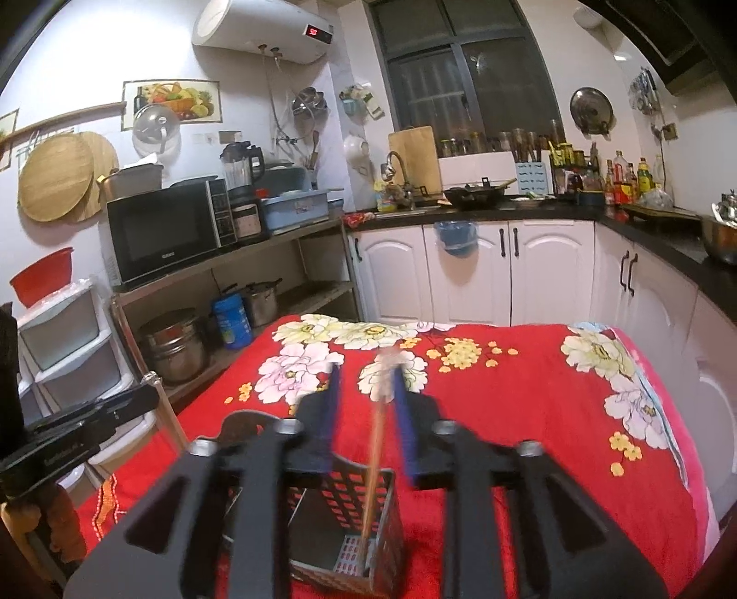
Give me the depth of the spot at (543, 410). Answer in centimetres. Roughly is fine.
28
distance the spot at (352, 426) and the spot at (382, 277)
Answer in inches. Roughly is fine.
48
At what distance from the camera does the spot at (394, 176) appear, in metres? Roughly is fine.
1.56
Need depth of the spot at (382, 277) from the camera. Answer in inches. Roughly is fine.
59
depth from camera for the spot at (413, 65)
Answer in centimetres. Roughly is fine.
151
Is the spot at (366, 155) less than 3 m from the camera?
yes
